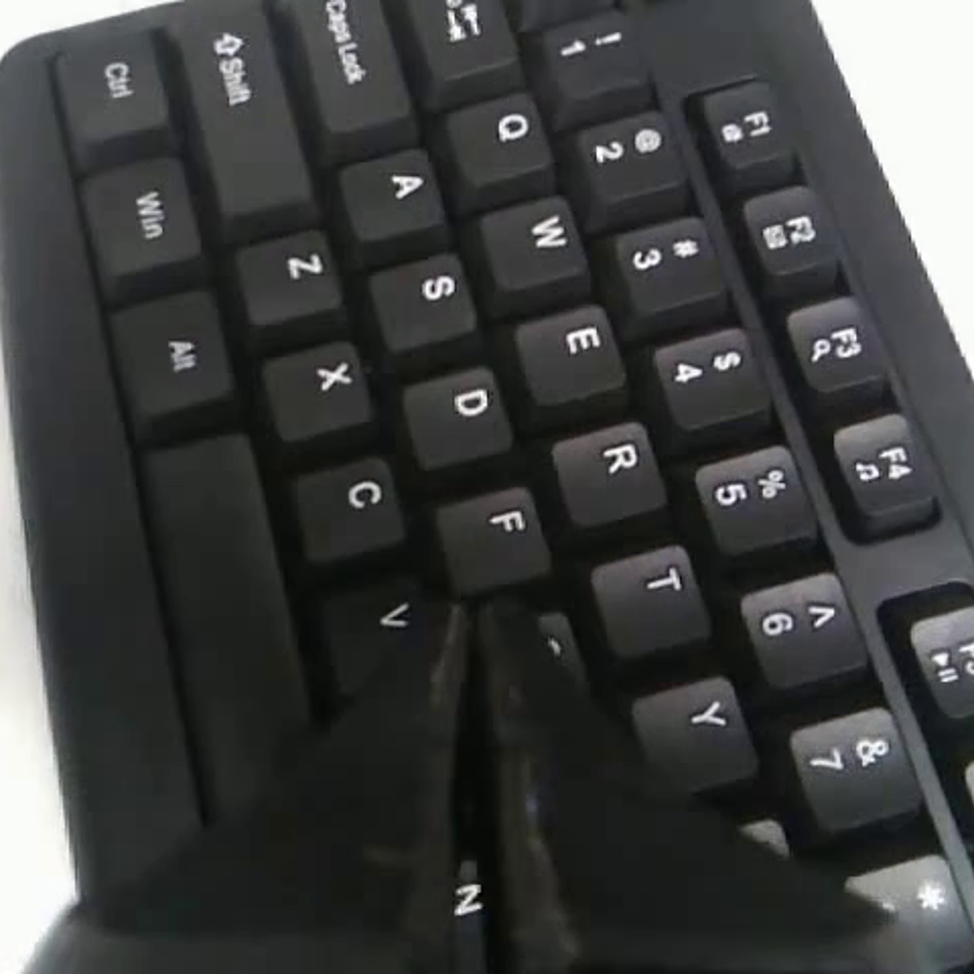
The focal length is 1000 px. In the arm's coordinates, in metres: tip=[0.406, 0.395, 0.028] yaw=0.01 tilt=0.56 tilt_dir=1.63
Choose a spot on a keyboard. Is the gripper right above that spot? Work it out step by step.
Keyboard: pixel (423, 305)
Going straight down, the gripper lands at: (471, 717)
Error right in the picture ≈ -0.008 m
Error up in the picture ≈ 0.061 m
Picture right, in the arm's axes = (cos(yaw), sin(yaw)) = (cos(0.01), sin(0.01)) = (1.000, 0.010)
Picture up, in the arm's axes = (-sin(yaw), cos(yaw)) = (-0.010, 1.000)
Move = error right × picture right + error up × picture up = -0.008 × (1.000, 0.010) + 0.061 × (-0.010, 1.000) = (-0.009, 0.061) m
Goal = tip + move = (0.406, 0.395) + (-0.009, 0.061) = (0.397, 0.456) m
Length of the move = √((-0.009)² + 0.061²) = 0.062 m
Lined up (within 0.02 m)? 0.062 ≥ 0.02, so no
